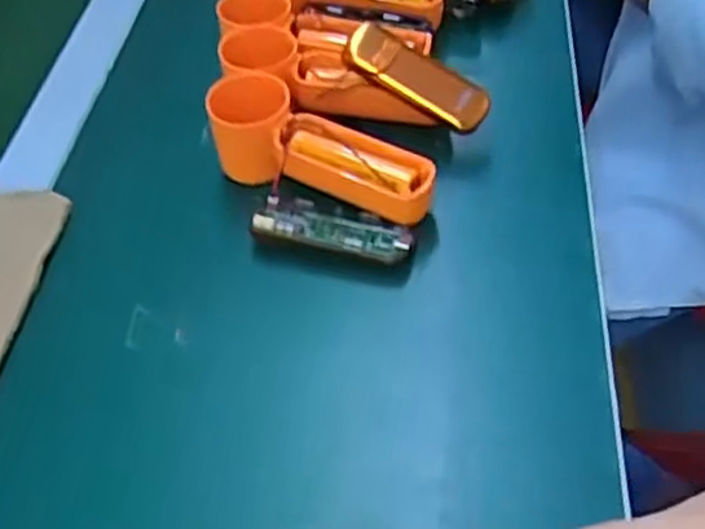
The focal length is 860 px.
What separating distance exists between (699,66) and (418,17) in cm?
20.3

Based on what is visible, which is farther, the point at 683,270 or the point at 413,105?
the point at 683,270

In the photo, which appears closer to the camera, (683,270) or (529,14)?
(529,14)

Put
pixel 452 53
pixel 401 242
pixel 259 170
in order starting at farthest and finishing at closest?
pixel 452 53, pixel 259 170, pixel 401 242

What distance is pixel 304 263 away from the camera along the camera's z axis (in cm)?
42.4

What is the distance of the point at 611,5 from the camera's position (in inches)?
28.32

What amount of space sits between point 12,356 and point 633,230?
49.9cm

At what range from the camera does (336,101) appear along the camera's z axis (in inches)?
18.74

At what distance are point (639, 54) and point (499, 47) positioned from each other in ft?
0.59

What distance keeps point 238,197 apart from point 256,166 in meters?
0.02

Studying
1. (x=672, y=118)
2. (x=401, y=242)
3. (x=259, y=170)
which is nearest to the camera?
(x=401, y=242)

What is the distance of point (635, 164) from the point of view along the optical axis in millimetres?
738

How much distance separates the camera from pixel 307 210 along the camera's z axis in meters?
0.44

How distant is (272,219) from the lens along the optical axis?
427 millimetres

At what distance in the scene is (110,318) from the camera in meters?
0.41

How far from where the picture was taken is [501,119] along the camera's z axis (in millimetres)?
507

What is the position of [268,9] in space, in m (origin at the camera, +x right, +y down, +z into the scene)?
(-0.051, -0.153, 0.511)

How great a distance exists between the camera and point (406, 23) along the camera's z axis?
513mm

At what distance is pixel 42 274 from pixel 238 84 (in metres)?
0.14

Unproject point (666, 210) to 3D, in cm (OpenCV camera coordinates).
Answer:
(25.4, -4.4, 70.2)

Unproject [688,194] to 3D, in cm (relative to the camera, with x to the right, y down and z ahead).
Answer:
(27.7, -5.8, 71.6)

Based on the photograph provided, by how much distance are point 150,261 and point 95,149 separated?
9.9 centimetres

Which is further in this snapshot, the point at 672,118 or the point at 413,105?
the point at 672,118
